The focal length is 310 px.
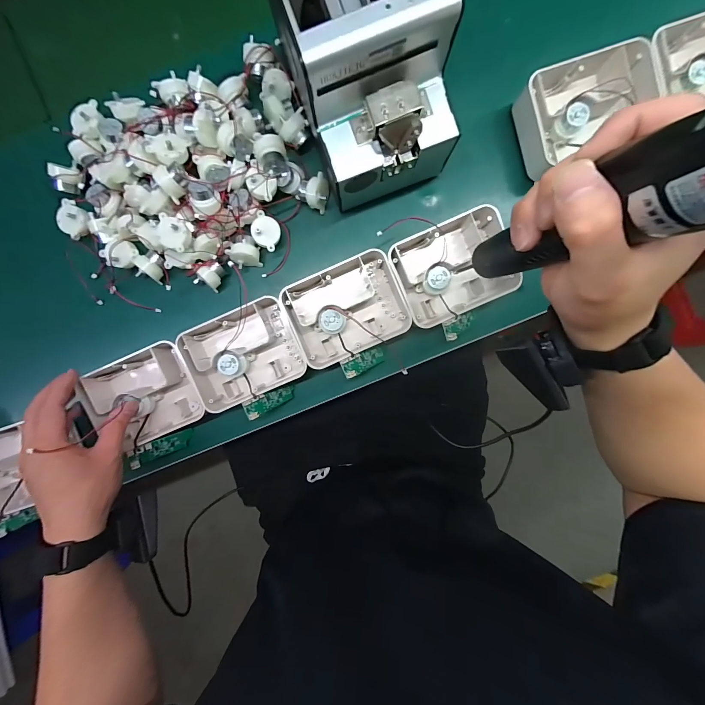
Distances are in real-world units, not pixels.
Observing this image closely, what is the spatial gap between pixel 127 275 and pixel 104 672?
1.299 ft

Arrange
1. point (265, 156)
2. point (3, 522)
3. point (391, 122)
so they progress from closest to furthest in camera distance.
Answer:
point (391, 122) → point (265, 156) → point (3, 522)

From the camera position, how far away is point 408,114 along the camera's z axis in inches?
10.68

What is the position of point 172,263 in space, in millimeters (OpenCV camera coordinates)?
(-206, -103, 359)

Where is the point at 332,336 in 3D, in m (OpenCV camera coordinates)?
(-0.024, -0.019, 0.382)

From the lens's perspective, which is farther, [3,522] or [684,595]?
[3,522]

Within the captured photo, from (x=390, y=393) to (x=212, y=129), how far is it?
0.401 metres

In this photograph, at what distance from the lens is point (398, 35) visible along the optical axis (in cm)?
23.3

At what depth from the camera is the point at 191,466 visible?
97.2 cm

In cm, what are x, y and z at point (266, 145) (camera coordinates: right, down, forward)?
(-8.7, -20.9, 31.7)

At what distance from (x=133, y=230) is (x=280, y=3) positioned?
25.3 cm

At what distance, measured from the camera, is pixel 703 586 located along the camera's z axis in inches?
7.63

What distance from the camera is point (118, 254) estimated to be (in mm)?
352

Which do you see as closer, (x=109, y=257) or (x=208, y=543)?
(x=109, y=257)

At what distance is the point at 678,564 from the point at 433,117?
0.397 meters

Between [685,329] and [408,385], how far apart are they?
0.937m

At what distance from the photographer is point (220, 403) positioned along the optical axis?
0.379 metres

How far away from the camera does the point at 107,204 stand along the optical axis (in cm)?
35.3

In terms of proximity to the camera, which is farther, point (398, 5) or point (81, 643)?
point (81, 643)

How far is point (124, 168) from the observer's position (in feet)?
1.097

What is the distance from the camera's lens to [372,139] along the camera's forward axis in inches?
11.43

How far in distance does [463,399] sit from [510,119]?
36.3cm

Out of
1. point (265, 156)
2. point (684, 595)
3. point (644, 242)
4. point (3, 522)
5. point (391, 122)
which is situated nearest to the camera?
point (644, 242)
